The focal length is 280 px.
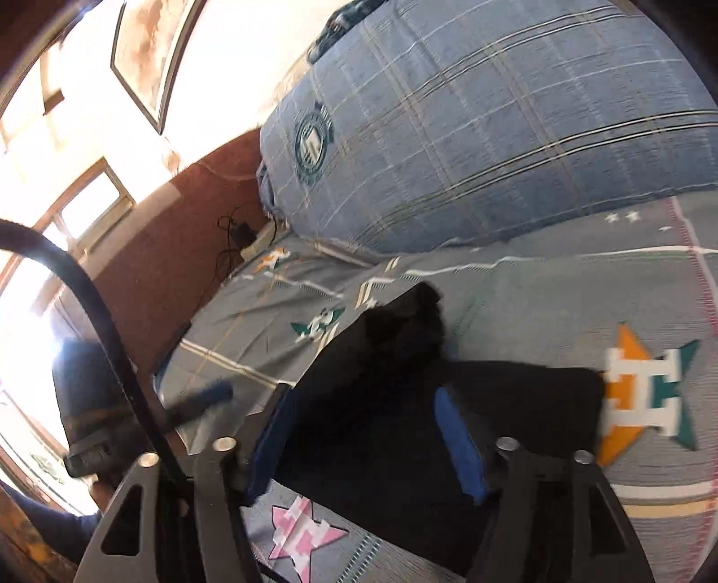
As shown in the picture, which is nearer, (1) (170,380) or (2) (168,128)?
(1) (170,380)

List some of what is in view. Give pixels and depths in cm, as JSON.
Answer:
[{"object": "pillow", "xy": [494, 135], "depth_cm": 26.5}]

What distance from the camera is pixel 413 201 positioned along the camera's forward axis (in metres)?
0.397

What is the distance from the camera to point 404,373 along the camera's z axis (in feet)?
0.727

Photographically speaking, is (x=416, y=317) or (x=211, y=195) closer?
(x=416, y=317)

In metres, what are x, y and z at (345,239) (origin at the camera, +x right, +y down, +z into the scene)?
(-0.031, -0.155, 0.534)

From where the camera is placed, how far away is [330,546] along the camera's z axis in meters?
0.160

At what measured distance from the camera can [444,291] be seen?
1.031 feet

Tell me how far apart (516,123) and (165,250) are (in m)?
0.780

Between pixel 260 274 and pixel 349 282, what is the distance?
19.5 centimetres

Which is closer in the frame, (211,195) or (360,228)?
(360,228)

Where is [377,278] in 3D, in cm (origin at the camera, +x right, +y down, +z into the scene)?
(2.7, -6.5, 45.5)

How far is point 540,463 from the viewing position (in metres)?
0.066

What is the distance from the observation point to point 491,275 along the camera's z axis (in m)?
0.277

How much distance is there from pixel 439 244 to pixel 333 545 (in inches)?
16.47

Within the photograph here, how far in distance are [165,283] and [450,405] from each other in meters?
0.731

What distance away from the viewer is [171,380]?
428 mm

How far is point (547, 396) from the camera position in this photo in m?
0.142
